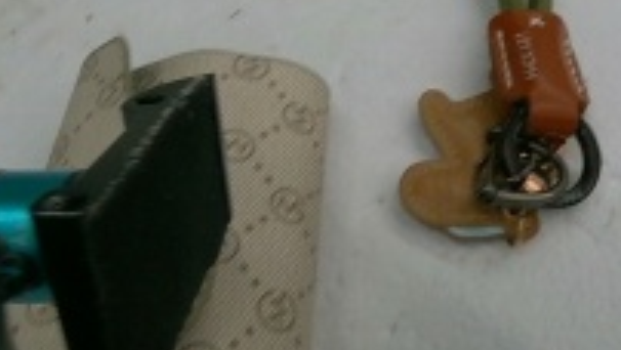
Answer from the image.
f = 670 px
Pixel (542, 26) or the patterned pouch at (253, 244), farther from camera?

pixel (542, 26)

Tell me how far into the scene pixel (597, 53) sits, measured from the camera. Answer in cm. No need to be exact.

19

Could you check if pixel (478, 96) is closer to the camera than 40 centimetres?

yes

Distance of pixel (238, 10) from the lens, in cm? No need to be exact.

21

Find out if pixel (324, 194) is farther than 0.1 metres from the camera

yes

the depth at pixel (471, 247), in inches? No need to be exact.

6

